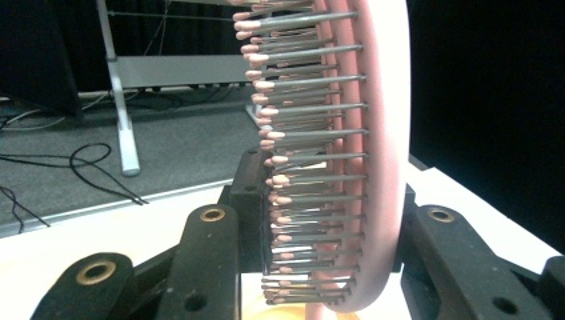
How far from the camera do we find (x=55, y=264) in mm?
277

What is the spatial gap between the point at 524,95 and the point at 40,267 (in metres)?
0.95

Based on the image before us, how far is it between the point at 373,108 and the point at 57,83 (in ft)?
5.25

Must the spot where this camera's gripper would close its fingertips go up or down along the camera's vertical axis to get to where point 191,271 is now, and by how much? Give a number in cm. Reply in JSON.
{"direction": "down", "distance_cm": 1.9}

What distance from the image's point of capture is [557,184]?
0.67 metres

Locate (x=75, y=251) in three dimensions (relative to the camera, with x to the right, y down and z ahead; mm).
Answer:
(-211, 93, 292)

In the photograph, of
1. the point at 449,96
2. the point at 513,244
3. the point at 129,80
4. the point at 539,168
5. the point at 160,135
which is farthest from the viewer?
the point at 160,135

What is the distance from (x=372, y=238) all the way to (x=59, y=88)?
1.61m

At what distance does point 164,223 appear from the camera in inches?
13.23

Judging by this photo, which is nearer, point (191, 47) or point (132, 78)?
point (132, 78)

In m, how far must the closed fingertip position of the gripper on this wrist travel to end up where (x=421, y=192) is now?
0.36

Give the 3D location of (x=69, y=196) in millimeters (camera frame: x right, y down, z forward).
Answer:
(-825, 141, 1114)

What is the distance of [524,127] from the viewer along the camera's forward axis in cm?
70.4

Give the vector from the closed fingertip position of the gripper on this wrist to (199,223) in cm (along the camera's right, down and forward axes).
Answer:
(-3.0, 1.3, -4.1)

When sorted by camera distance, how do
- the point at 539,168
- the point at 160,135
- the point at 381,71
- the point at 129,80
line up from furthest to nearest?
the point at 160,135, the point at 129,80, the point at 539,168, the point at 381,71

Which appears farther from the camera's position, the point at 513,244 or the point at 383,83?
the point at 513,244

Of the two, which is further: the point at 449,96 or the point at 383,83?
the point at 449,96

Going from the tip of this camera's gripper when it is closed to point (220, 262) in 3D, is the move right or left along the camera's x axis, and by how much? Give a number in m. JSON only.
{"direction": "left", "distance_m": 0.022}

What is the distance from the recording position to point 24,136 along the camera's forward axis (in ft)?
4.45

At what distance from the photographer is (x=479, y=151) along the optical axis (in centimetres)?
81.5

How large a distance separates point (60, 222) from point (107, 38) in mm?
756

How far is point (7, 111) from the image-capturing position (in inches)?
59.21

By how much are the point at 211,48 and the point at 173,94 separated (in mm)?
455

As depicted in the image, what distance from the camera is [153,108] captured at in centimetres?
173.9

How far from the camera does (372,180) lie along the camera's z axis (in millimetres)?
68

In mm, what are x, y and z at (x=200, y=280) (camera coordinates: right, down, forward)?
(-15, 22, 53)

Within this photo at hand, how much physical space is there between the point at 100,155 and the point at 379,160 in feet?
5.02
